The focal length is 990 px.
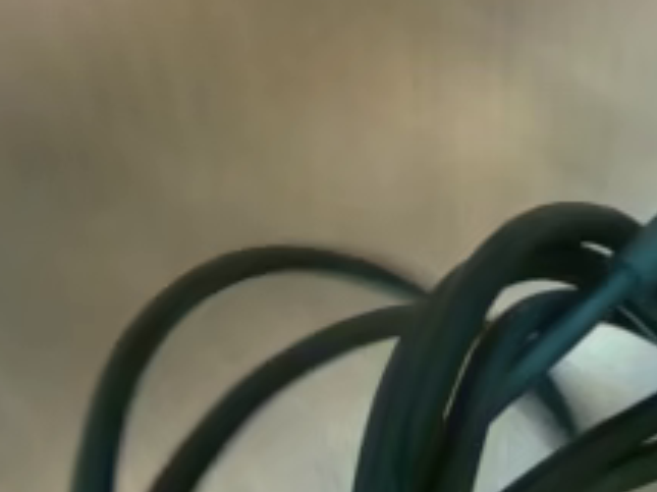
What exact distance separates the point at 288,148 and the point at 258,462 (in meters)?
0.088

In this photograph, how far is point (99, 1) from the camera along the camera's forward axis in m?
0.316

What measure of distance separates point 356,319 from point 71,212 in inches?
3.75

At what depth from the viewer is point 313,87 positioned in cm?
28.6

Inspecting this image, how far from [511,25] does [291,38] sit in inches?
2.47

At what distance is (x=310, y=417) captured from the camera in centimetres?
26.0

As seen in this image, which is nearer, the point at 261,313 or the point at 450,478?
the point at 450,478

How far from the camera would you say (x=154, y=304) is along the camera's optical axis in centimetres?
28.0

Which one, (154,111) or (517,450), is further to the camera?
(154,111)

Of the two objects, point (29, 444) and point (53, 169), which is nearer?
point (29, 444)

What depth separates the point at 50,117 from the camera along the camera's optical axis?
30.9cm

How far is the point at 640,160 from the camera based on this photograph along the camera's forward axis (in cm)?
25.4

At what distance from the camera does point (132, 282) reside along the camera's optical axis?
28.6cm

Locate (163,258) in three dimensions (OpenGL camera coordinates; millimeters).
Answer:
(-46, -4, -285)

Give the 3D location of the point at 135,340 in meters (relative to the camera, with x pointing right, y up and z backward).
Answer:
(-0.053, -0.027, -0.277)

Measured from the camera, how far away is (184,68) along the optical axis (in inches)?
11.82

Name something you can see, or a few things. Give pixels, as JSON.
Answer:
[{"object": "cables", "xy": [444, 450]}]
